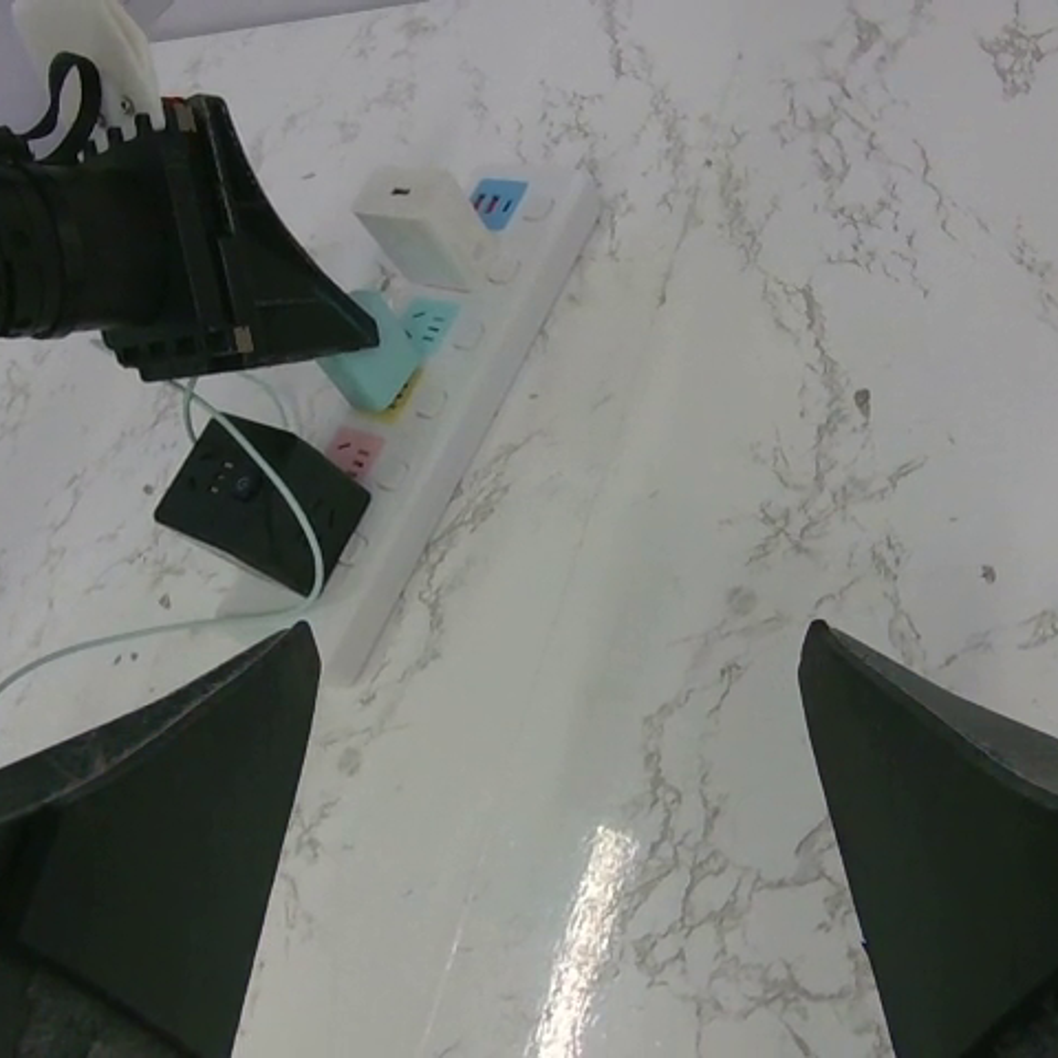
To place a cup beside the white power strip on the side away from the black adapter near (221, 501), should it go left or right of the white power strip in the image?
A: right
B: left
A
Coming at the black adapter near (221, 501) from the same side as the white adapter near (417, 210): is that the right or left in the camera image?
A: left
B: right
B
